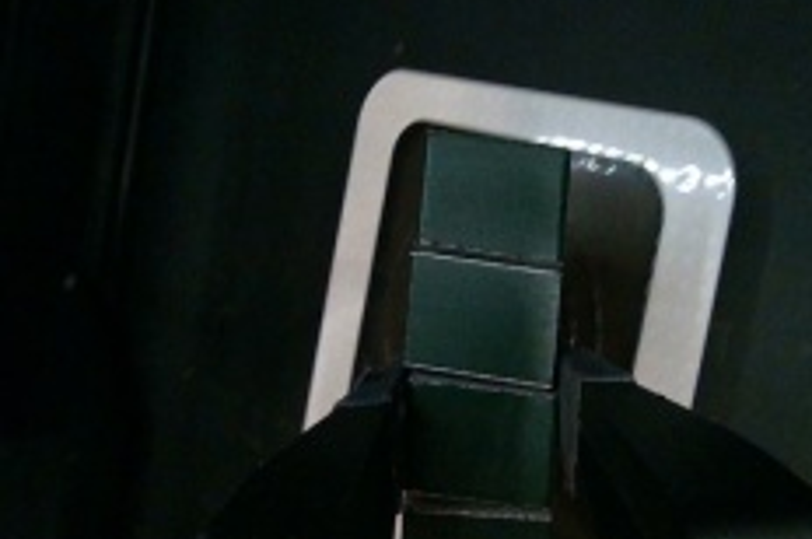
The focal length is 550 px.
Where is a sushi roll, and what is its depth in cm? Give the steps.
Location: (488, 355)
Edges: (410, 374), (557, 379)
Apparent span = √((557 - 410)² + (379 - 374)²) = 147 px
Actual span ≈ 3.5 cm
Distance = focal length × actual span / apparent span = 550 × 3.5 / 147 = 13.1 cm
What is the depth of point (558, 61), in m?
0.24
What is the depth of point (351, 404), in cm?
11.2
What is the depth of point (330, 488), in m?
0.09
